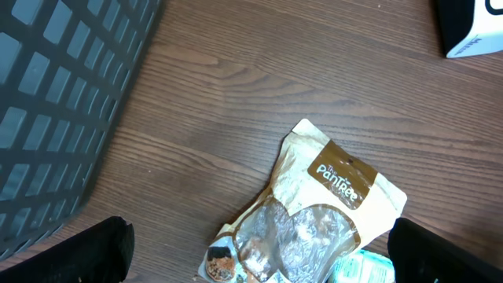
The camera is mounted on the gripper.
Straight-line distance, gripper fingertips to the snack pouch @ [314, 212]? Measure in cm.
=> 20.6 centimeters
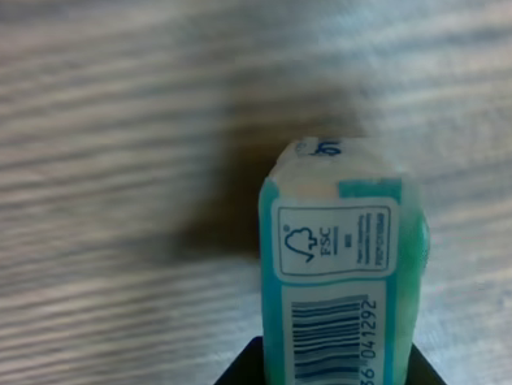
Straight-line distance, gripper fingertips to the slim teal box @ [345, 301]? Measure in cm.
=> 3.4 centimeters
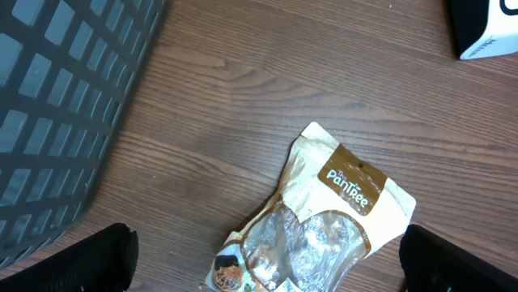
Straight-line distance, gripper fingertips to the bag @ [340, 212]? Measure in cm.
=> 21.3 centimeters
